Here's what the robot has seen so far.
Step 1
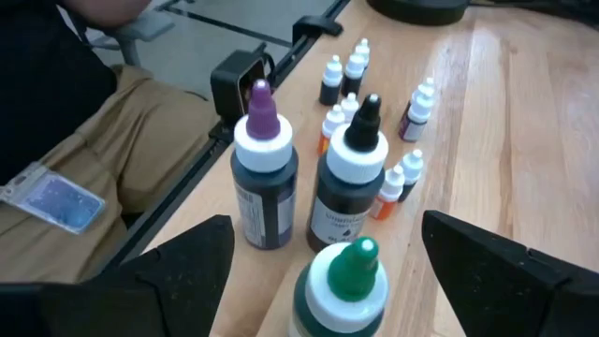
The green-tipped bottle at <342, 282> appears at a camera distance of 9.2 centimeters.
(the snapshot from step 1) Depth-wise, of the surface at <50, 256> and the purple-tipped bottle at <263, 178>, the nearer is the purple-tipped bottle at <263, 178>.
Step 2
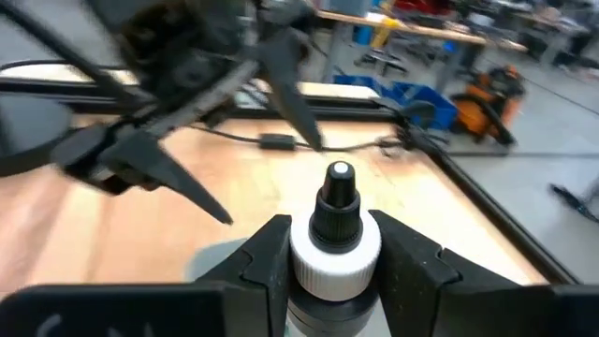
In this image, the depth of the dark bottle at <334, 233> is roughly 8.2 centimeters.
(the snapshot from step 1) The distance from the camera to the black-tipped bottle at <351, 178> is 14.2 centimeters.
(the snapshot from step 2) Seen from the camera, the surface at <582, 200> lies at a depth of 206.0 centimeters.
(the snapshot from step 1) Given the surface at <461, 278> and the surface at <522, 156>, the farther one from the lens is the surface at <522, 156>.
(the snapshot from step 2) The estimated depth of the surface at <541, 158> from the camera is 250.6 centimeters.
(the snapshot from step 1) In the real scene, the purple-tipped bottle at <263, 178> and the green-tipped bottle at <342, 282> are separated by 7.1 centimeters, point to point.
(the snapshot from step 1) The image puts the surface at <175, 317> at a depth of 6.6 centimeters.
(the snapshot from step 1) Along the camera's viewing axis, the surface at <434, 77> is 34.8 centimeters out.
